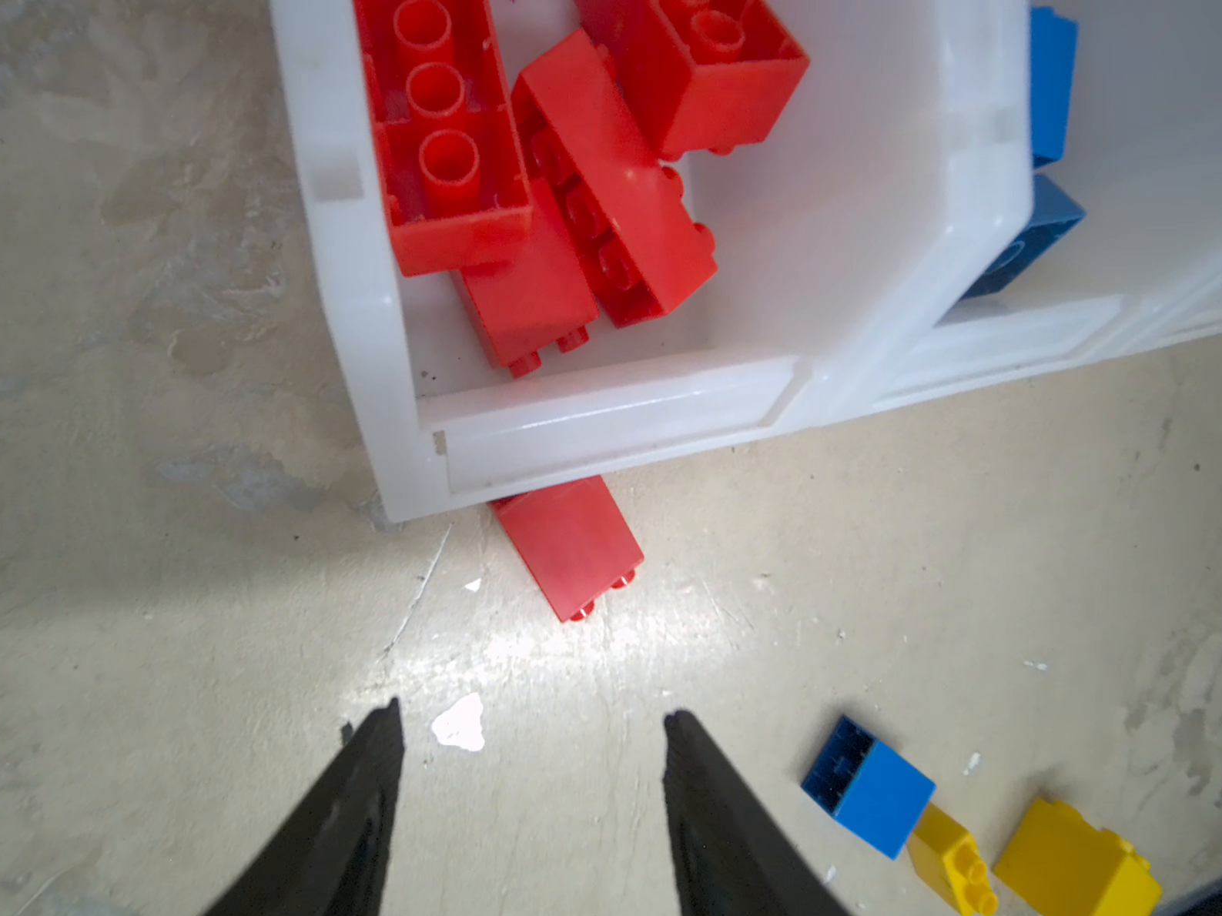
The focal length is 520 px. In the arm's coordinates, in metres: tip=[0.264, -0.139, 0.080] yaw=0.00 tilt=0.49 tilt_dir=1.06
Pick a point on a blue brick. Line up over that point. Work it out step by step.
Blue brick: at (865, 783)
Where the gripper would land: (474, 611)
Gap right in the picture ≈ 0.141 m
Gap up in the picture ≈ -0.069 m
Picture right, in the arm's axes = (cos(yaw), sin(yaw)) = (cos(0.00), sin(0.00)) = (1.000, 0.000)
Picture up, in the arm's axes = (-sin(yaw), cos(yaw)) = (0.000, 1.000)
Move = gap right × picture right + gap up × picture up = 0.141 × (1.000, 0.000) + (-0.069) × (0.000, 1.000) = (0.141, -0.069) m
New position = tip + move = (0.264, -0.139) + (0.141, -0.069) = (0.405, -0.208) m
Length of the move = √(0.141² + (-0.069)²) = 0.157 m
Lined up to begin with (within 0.02 m)? 0.157 ≥ 0.02, so no
